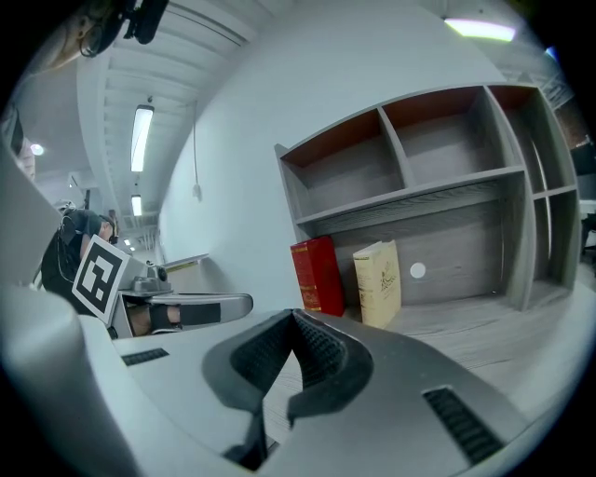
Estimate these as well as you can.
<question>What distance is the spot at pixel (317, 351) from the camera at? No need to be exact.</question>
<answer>about 75 mm</answer>
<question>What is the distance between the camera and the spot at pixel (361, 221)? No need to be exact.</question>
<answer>about 398 mm</answer>
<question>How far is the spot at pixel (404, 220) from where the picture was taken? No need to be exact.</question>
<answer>about 343 mm</answer>
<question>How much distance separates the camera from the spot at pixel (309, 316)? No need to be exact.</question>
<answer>about 95 mm</answer>
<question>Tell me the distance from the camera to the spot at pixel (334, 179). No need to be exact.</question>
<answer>about 437 mm</answer>
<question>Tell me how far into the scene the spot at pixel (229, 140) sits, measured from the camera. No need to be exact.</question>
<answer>about 720 mm</answer>
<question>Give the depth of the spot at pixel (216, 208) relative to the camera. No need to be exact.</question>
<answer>about 877 mm</answer>
